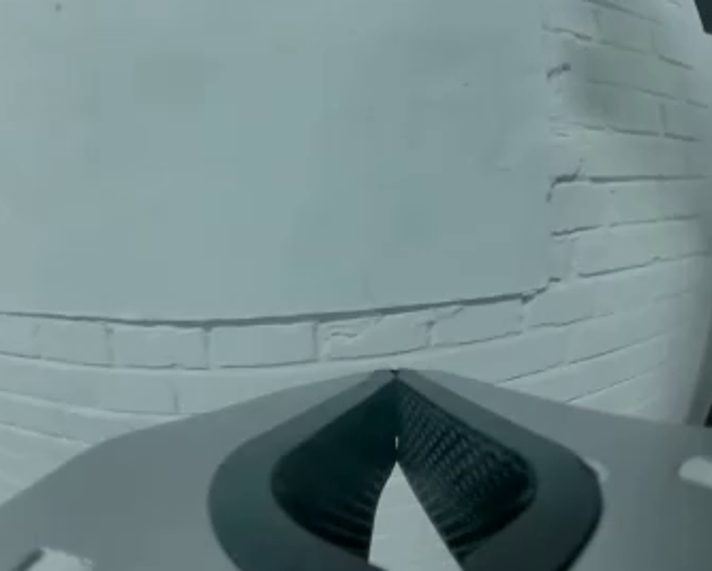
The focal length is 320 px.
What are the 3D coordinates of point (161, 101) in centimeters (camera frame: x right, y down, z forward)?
(-20.1, -17.2, 27.0)

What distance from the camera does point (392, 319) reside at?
34.7 cm

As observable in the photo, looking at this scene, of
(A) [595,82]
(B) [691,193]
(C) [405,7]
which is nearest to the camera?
(C) [405,7]

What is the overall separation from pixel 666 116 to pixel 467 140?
338 millimetres

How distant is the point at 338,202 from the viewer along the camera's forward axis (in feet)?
1.003

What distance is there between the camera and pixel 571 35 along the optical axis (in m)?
0.261

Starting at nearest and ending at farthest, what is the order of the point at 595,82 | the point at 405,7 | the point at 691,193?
the point at 405,7
the point at 595,82
the point at 691,193

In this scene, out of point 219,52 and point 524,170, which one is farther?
point 524,170

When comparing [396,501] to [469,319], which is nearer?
[469,319]

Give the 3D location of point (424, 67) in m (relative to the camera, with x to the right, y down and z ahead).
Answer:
(0.063, -0.216, 0.269)

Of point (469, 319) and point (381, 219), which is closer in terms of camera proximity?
point (381, 219)

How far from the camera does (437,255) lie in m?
0.326

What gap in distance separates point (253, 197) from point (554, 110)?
13.62 inches

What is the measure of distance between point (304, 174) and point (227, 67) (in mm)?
133

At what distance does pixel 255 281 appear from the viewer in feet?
1.065

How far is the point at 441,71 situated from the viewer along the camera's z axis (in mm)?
271

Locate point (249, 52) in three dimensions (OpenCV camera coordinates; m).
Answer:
(-0.112, -0.219, 0.260)

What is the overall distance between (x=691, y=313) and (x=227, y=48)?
77.4 cm

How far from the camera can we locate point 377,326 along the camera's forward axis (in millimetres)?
348

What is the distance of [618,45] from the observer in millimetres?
263

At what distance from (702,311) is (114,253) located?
872 millimetres

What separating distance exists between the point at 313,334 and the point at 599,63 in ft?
1.579

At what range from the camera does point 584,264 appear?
346mm
